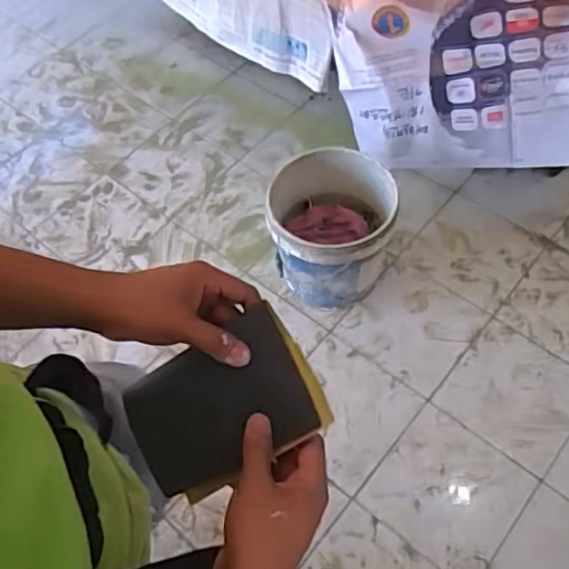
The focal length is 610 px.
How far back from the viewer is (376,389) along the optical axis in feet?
5.055

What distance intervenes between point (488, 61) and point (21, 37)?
1997 mm

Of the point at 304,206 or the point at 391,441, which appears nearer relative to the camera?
the point at 391,441

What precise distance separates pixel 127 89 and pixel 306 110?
66.2 centimetres

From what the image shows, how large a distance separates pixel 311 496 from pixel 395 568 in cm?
102.4

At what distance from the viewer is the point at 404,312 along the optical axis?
1.648m

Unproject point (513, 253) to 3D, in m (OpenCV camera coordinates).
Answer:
(0.667, -0.089, 1.765)

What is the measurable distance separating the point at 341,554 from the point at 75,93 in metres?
1.829

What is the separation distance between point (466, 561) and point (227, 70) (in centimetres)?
180.2

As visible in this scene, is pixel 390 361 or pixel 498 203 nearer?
pixel 390 361

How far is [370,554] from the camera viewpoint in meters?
1.337

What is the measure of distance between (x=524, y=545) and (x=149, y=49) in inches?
83.58

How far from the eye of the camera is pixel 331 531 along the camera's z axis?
1.340 m

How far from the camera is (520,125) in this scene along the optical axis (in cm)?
150.8

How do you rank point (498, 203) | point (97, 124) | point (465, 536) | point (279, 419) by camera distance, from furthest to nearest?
point (97, 124), point (498, 203), point (465, 536), point (279, 419)

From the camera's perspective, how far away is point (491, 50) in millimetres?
1388

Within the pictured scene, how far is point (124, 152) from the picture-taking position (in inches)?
81.46

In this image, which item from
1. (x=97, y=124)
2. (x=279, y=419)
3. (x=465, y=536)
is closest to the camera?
(x=279, y=419)

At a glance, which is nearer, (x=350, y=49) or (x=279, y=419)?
(x=279, y=419)

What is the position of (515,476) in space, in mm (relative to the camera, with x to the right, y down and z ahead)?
(540, 448, 1418)

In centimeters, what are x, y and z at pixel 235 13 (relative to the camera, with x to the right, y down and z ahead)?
(-13.2, -72.9, 163.1)

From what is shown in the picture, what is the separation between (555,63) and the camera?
1.377 meters

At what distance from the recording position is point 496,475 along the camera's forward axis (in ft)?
4.625
